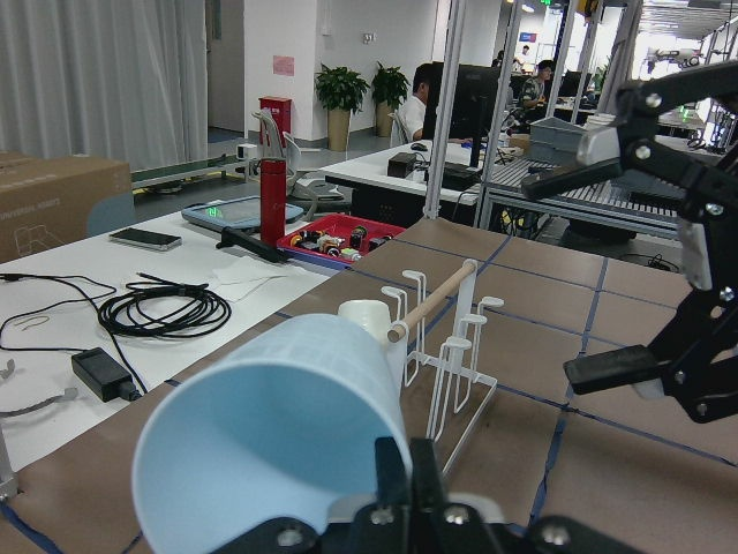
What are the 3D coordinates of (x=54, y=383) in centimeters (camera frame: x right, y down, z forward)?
(-47.4, 15.6, 79.8)

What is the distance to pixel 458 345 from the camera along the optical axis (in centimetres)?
53.7

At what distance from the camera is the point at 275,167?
130.6 cm

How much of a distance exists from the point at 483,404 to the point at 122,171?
2.997 m

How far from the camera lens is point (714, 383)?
0.240 meters

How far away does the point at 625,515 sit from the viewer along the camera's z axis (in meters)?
0.564

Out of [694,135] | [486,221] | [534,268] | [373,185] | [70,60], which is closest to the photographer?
[694,135]

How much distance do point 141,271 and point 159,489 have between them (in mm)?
1123

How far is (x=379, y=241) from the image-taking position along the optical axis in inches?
54.98

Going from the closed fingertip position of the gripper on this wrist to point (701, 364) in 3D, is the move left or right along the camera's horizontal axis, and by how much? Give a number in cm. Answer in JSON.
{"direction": "right", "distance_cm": 13.5}

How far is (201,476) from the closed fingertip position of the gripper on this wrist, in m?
0.067

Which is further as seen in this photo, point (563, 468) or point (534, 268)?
point (534, 268)

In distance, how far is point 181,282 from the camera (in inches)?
45.22

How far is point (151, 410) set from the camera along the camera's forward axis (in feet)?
2.126

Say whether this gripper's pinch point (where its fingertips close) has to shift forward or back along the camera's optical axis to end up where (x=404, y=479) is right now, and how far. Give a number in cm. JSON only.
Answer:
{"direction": "back", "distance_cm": 2.8}

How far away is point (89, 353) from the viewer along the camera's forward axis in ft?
2.722

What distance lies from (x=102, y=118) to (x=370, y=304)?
3.889m

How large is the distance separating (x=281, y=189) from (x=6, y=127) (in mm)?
2850

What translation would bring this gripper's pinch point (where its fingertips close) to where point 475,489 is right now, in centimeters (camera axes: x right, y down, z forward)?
(10.0, 17.0, 41.7)

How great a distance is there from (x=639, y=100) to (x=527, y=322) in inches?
31.03

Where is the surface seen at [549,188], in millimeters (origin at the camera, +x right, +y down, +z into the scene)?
(73, -37, 219)

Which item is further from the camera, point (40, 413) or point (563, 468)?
point (40, 413)

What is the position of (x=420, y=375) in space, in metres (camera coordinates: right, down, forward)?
(0.069, 0.138, 0.767)

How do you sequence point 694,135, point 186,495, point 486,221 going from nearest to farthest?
point 186,495
point 694,135
point 486,221

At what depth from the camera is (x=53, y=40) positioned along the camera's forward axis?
336.3cm

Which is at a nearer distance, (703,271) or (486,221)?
(703,271)

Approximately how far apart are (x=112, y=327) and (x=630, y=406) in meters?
0.848
